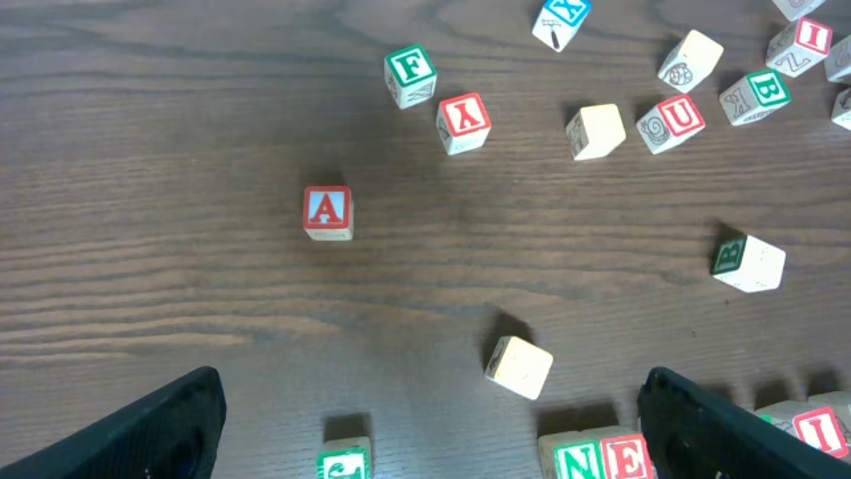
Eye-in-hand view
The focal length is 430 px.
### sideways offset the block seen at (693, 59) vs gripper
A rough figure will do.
right by 0.21 meters

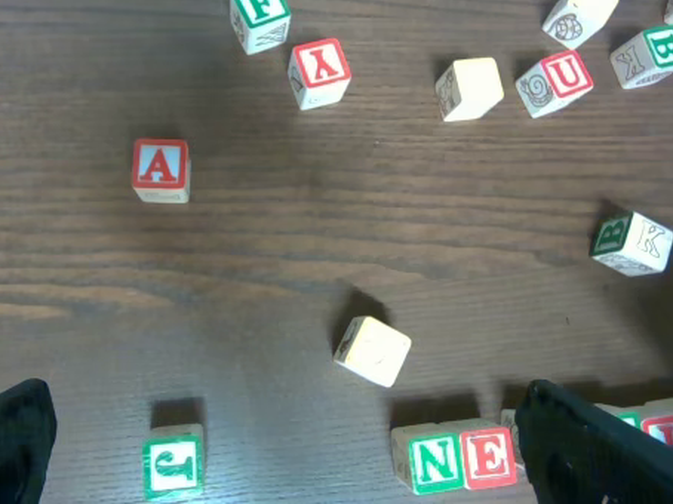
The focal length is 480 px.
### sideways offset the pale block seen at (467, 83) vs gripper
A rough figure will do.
right by 0.12 meters

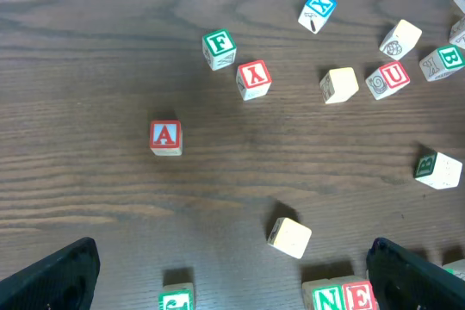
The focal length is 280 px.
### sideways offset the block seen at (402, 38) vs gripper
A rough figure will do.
right by 0.21 meters

